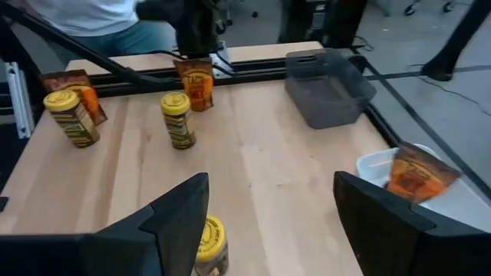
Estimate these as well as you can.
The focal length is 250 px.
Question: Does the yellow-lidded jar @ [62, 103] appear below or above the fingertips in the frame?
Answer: above

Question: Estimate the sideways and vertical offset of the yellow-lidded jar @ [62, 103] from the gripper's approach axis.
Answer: 32.1 cm to the left / 3.3 cm down

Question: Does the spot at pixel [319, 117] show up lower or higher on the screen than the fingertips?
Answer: higher

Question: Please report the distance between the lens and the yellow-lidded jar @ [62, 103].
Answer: approx. 41.3 cm

